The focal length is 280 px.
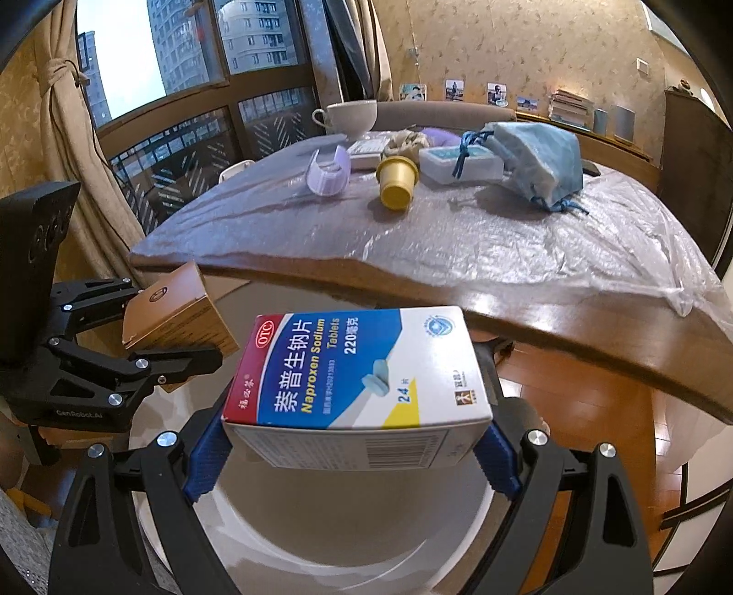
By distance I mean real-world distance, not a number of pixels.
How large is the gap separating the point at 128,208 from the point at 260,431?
0.845 meters

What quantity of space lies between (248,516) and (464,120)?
1.679 metres

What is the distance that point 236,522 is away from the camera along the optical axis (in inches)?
8.18

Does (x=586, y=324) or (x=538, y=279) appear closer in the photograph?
(x=586, y=324)

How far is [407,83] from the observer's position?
1342mm

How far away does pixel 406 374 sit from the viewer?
0.265 feet

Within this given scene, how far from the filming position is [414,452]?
0.264ft

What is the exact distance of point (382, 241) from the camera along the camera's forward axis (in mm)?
183

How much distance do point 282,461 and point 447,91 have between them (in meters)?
1.907

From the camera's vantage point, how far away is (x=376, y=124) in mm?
1418

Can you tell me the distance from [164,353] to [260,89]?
152.4cm

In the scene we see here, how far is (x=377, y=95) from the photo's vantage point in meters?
1.380

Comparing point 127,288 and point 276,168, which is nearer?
point 127,288

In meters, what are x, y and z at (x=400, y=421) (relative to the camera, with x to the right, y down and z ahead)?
(0.013, 0.030, 0.071)

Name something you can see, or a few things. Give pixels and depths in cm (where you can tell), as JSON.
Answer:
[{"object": "brown box", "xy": [179, 316], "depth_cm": 13.1}, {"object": "white bin", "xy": [348, 549]}]

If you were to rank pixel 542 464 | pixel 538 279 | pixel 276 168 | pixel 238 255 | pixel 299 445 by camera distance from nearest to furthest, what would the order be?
pixel 542 464 → pixel 299 445 → pixel 538 279 → pixel 238 255 → pixel 276 168

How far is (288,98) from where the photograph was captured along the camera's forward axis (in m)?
1.277

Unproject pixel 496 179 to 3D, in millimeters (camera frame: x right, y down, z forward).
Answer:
(148, -134, 242)
